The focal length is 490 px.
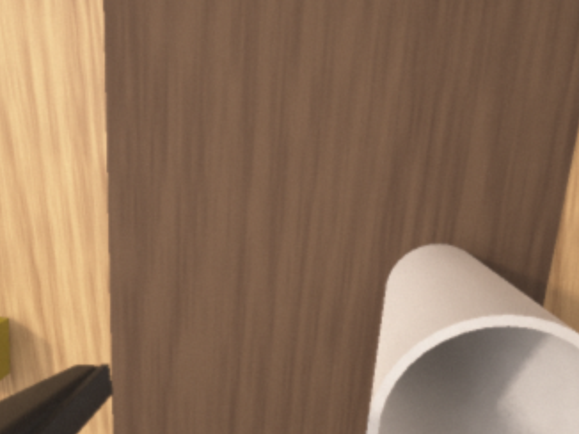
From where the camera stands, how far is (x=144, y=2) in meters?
0.225

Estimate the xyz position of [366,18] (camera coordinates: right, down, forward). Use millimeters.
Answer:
(34, -85, 212)

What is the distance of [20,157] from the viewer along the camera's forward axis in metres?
0.250

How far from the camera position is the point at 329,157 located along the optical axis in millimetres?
226

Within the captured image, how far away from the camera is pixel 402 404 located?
17.3 cm

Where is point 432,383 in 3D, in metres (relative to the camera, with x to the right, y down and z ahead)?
(0.060, 0.070, 0.198)

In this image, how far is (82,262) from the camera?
0.257 meters

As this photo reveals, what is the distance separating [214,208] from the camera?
9.41 inches

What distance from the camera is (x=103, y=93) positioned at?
0.780 feet

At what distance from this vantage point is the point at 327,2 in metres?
0.213

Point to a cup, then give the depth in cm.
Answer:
(489, 406), 17.8 cm
